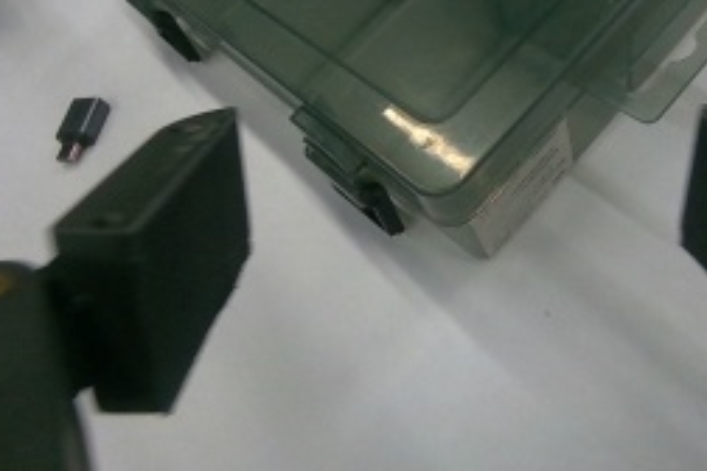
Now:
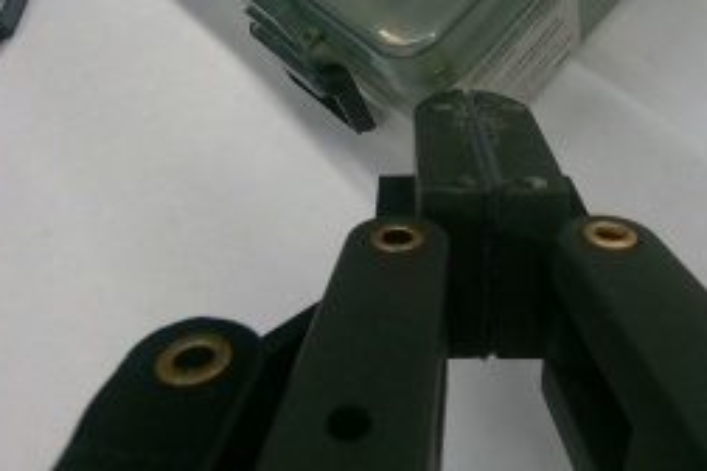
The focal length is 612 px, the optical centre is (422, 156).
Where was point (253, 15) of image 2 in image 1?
[309, 143]
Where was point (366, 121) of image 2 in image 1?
[397, 225]
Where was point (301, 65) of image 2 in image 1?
[347, 183]
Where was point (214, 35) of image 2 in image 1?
[268, 147]
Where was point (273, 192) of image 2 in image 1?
[319, 283]
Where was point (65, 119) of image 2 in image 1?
hidden
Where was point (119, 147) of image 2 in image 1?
hidden
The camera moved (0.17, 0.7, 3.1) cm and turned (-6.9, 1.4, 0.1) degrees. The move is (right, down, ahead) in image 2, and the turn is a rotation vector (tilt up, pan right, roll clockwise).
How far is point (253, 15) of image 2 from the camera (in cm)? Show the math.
Match in image 1: (309, 143)
Lens distortion: small
Corrected for the turn = (309, 143) rotated by (6.9, -1.4, -0.1) degrees = (292, 69)
Parallax in y = 69 - 15 = 54 px
Pixels from centre = 69 - 156 = -87 px
Depth = (focal length × move down - pixels from centre × move ahead) / parallax = (612 × 0.7 - (-87) × 3.1) / 54 = (428.4 - (-269.7)) / 54 = 698.1 / 54 = 12.9 cm
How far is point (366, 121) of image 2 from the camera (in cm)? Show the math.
Match in image 1: (397, 225)
Lens distortion: small
Corrected for the turn = (397, 225) rotated by (6.9, -1.4, -0.1) degrees = (382, 151)
Parallax in y = 151 - 121 = 30 px
Pixels from centre = 151 - 156 = -5 px
Depth = (focal length × move down - pixels from centre × move ahead) / parallax = (612 × 0.7 - (-5) × 3.1) / 30 = (428.4 - (-15.5)) / 30 = 443.9 / 30 = 14.8 cm
